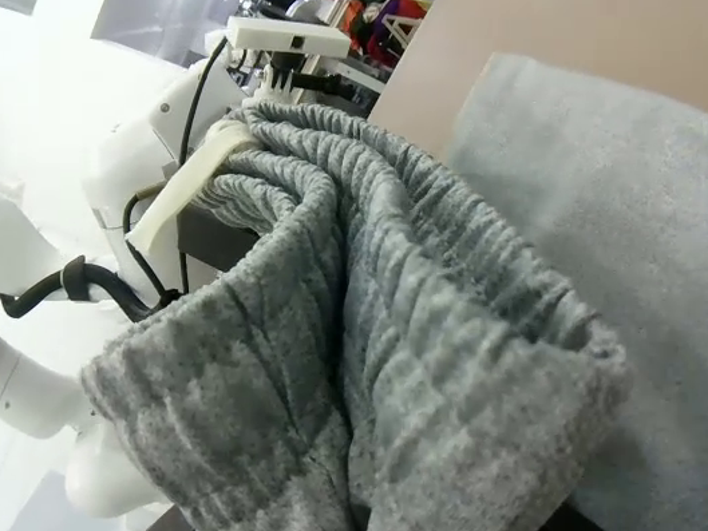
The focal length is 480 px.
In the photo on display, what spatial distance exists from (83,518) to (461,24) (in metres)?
1.22

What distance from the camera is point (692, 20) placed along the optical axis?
173 millimetres

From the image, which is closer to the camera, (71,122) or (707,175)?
(707,175)

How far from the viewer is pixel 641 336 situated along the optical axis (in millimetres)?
160

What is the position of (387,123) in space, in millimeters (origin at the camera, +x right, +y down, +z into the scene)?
(38, -167, 554)

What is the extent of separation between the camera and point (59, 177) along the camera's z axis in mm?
3646

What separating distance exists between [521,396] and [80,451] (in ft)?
2.44

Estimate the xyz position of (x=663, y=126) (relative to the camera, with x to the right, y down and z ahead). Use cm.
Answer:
(13.6, -6.4, 17.9)

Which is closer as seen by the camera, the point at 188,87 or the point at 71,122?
the point at 188,87

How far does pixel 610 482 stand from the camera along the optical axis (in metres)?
0.15

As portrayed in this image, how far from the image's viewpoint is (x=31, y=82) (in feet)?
11.03

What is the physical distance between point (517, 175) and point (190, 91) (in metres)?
0.23

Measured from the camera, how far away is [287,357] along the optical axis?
0.295 ft

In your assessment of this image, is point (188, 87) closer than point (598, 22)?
No

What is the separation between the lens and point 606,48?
0.23 meters

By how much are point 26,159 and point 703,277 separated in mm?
4646

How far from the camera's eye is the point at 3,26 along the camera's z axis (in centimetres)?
309.7

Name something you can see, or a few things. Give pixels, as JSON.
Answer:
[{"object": "waistband", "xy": [395, 341]}, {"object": "white drawstring", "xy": [189, 187]}]
